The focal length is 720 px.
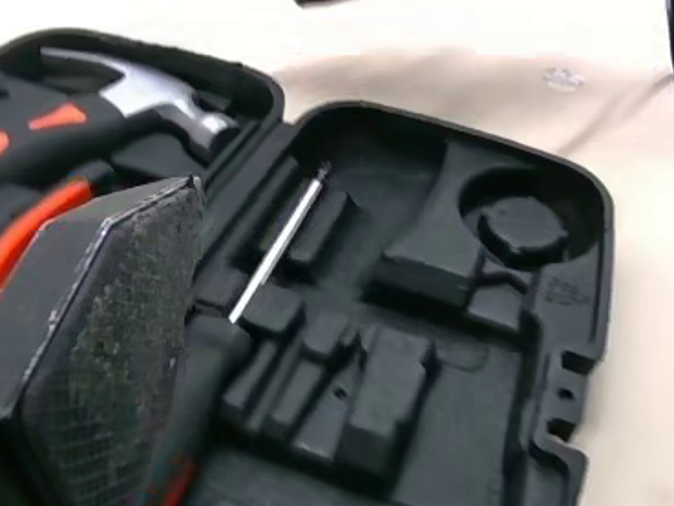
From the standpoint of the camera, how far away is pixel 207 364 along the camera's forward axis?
230 millimetres

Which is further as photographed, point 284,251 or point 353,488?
point 284,251

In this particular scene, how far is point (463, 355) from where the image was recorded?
253 mm

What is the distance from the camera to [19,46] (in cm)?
35.1

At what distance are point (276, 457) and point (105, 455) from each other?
0.521 feet

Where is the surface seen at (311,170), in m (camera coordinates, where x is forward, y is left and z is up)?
(0.316, 0.010, 0.036)

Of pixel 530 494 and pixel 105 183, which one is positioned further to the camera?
pixel 105 183

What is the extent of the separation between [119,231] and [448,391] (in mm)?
182

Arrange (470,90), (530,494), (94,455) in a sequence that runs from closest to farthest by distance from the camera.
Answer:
(94,455), (530,494), (470,90)

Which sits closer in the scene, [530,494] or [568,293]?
[530,494]

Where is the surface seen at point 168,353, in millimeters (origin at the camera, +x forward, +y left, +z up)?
(89, 20, -12)

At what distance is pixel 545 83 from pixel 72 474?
39.0cm

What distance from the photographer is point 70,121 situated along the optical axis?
312 mm

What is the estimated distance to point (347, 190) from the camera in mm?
314

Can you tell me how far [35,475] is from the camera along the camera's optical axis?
62 mm

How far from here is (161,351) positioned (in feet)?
0.282

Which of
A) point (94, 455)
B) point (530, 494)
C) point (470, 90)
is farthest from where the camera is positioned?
point (470, 90)

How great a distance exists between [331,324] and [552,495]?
9.0 centimetres

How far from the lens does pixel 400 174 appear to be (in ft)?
1.069

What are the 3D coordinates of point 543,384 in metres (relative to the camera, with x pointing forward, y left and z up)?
(0.225, -0.066, -0.042)

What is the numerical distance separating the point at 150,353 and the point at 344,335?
0.544 feet

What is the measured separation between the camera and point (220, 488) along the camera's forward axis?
214mm

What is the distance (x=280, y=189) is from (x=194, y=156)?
0.157 ft
